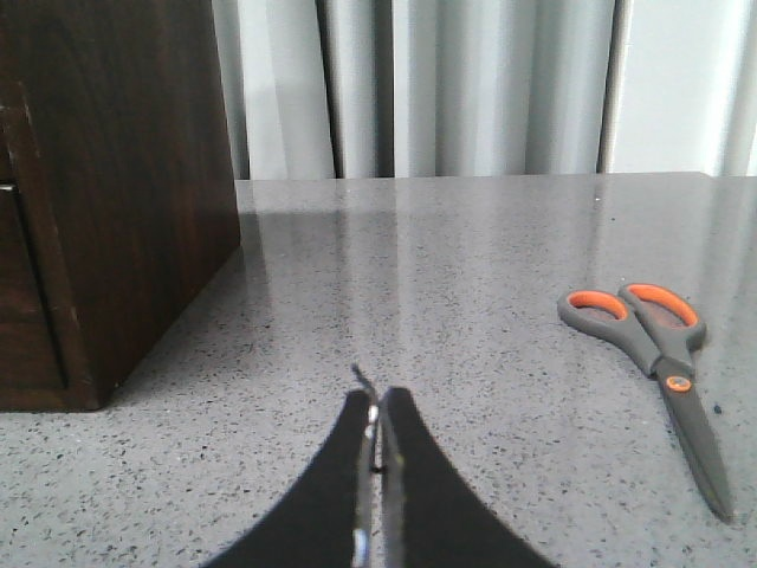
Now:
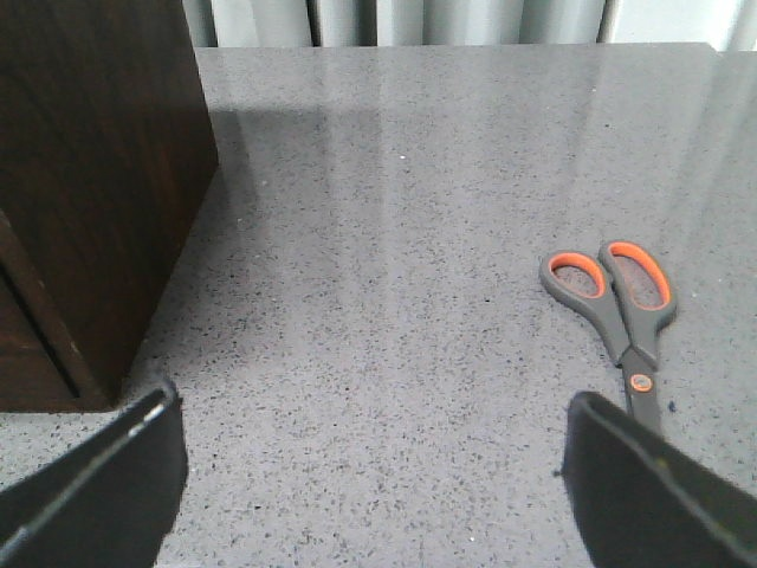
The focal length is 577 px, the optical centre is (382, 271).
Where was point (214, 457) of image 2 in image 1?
[203, 448]
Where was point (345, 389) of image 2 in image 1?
hidden
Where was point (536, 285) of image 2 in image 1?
[556, 321]
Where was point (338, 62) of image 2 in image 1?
[358, 186]
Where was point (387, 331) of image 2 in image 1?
[399, 353]
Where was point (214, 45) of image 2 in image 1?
[247, 178]
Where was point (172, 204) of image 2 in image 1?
[191, 246]
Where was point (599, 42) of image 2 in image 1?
[598, 172]
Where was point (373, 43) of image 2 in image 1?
[390, 176]
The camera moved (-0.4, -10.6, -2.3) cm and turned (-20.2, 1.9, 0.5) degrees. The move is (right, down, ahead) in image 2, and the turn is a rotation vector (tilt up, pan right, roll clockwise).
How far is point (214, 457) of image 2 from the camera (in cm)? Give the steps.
Match in image 1: (203, 448)
Lens distortion: small
Without the rotation = (203, 448) rotated by (20.2, -1.9, -0.5) degrees = (191, 242)
Disparity in y = 242 - 457 = -215 px
Pixels from centre = 242 - 271 = -29 px
Depth = (focal length × move down - pixels from centre × move ahead) / disparity = (577 × (-10.6) - (-29) × (-2.3)) / (-215) = (-6116.2 - 66.7) / (-215) = -6182.9 / (-215) = 28.8 cm
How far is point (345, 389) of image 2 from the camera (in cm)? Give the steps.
Match in image 1: hidden, so can't triangulate
Estimated depth ≈ 31.7 cm
